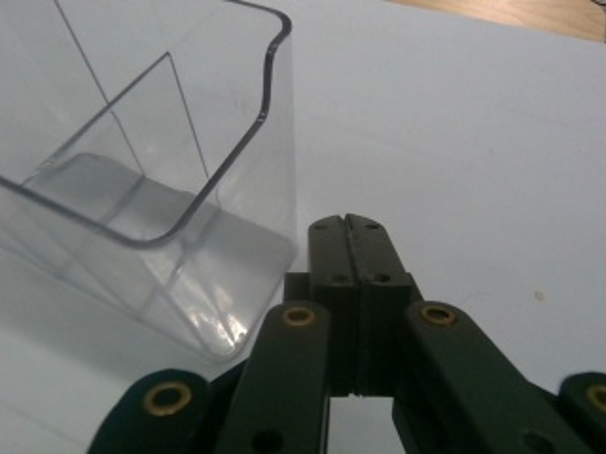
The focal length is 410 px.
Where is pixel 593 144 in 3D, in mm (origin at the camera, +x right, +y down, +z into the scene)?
(149, -42, 208)

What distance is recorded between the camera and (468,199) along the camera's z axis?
190mm

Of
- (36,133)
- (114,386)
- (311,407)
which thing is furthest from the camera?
(36,133)

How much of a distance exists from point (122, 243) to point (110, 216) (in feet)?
0.398

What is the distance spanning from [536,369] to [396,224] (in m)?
0.077

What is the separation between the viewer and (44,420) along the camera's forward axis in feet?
0.466

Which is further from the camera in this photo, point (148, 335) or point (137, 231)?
point (137, 231)

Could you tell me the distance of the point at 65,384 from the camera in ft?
0.487

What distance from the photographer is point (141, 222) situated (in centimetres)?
18.6

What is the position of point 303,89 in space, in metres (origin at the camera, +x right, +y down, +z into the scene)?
(0.001, -0.078, 0.233)

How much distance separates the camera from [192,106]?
22.6 cm

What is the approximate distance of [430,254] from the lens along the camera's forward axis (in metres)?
0.175

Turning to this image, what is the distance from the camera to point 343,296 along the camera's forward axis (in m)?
0.077

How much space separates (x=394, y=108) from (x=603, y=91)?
0.121 metres

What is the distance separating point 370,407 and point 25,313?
13.8cm

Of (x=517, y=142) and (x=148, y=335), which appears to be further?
(x=517, y=142)

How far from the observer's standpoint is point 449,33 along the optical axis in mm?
262
